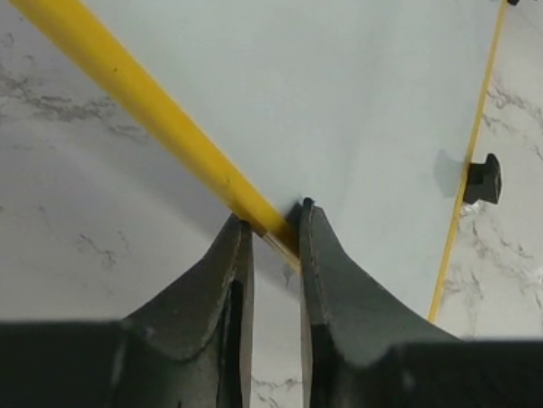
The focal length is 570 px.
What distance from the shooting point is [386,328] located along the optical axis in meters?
0.076

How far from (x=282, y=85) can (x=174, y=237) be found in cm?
12.9

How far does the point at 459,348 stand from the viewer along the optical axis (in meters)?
0.034

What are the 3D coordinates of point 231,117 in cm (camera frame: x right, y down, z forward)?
(-0.9, -1.9, 12.2)

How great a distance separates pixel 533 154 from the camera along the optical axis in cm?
34.4

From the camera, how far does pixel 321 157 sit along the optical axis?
0.517 ft

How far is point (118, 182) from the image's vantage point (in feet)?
0.803

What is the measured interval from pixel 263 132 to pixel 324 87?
31mm

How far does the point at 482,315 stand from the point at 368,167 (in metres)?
0.160

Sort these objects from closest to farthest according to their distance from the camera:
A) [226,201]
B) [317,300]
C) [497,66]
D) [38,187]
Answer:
[317,300] → [226,201] → [38,187] → [497,66]

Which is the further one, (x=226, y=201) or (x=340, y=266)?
(x=226, y=201)

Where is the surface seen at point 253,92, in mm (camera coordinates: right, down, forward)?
(-4, -25, 127)

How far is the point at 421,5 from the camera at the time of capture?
0.705 ft

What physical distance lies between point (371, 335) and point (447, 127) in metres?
0.206

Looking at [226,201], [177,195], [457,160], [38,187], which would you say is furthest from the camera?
[457,160]

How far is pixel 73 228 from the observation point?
23.4 cm

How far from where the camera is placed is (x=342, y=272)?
0.101m

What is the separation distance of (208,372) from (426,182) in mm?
195

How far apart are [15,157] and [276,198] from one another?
13.8 cm

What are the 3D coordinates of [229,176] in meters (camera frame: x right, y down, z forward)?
(-0.009, -0.006, 0.121)

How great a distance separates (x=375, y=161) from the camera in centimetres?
19.0

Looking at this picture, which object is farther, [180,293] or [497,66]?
[497,66]
